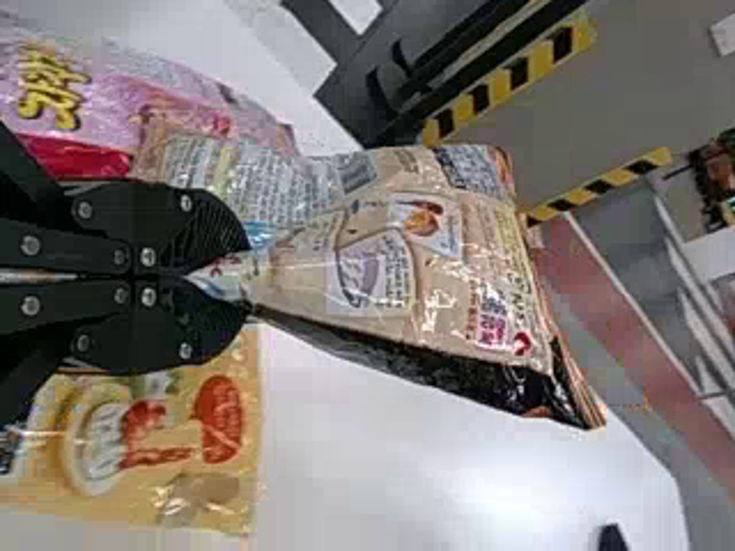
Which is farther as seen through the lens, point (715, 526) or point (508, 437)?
point (715, 526)

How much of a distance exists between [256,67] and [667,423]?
3.733 meters

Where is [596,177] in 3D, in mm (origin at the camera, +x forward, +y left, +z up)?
(2139, -1015, 434)

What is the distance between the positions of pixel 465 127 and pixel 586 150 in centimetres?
54.1

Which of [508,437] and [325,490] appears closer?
[325,490]

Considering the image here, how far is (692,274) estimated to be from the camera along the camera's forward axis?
6.388 metres

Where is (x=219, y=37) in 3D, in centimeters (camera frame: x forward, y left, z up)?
(45.9, 13.3, 21.6)

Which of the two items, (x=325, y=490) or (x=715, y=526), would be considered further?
(x=715, y=526)

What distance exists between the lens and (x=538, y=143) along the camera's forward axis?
214.1 centimetres

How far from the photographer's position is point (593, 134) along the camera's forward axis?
203.6 cm

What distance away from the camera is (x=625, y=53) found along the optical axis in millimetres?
1824

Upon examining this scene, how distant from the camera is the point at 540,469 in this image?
1.896 feet

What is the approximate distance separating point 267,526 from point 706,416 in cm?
494.2

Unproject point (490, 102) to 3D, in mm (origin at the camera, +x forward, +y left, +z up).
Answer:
(2032, -512, 720)

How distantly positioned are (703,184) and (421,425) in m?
8.968

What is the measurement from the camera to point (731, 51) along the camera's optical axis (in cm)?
167.9

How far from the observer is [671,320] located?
4.489 meters

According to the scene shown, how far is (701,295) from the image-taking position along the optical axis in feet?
20.519

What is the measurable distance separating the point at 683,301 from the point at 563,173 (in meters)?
3.992

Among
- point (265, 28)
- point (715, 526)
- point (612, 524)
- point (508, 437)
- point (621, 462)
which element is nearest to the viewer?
point (508, 437)

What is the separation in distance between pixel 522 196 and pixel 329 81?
1039mm

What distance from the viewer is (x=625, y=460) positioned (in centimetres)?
74.9

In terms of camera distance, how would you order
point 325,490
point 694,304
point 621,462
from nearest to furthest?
1. point 325,490
2. point 621,462
3. point 694,304
